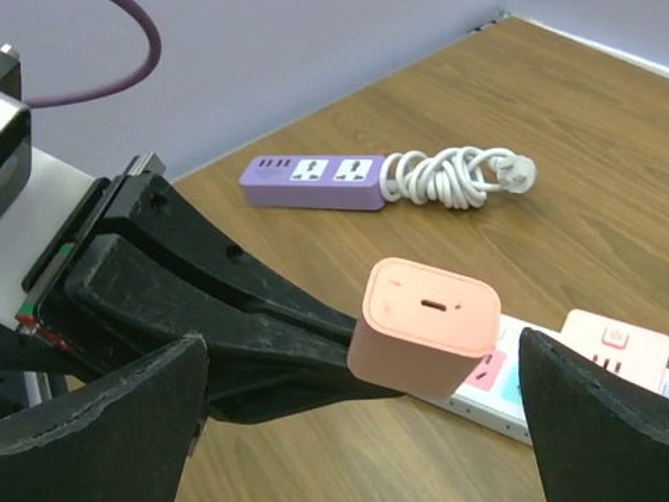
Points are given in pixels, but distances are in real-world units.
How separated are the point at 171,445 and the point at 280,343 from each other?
69 mm

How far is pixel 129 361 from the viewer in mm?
189

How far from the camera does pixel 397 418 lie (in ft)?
1.296

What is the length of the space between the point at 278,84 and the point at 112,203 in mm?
590

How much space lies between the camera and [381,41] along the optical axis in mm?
780

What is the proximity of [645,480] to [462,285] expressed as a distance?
89 mm

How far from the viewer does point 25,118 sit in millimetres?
160

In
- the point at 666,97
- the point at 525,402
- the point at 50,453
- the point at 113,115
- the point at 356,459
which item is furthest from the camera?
the point at 113,115

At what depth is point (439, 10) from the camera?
2.608ft

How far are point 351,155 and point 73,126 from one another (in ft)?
1.077

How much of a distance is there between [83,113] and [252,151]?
0.628 ft

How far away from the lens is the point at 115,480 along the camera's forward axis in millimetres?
102

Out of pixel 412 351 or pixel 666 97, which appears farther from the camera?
pixel 666 97

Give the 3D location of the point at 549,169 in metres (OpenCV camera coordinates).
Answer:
(0.216, -0.081, 0.541)

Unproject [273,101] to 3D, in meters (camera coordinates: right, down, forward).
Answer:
(-0.080, -0.199, 0.754)

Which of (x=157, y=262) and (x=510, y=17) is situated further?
(x=510, y=17)

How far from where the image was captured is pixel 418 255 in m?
0.503

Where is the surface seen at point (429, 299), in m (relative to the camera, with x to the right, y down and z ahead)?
(0.027, 0.014, 0.156)

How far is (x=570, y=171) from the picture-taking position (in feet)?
1.751

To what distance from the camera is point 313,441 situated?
399 mm

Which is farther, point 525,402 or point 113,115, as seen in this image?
point 113,115

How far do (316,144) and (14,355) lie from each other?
48.1cm

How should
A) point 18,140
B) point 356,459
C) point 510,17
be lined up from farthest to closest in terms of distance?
point 510,17
point 356,459
point 18,140
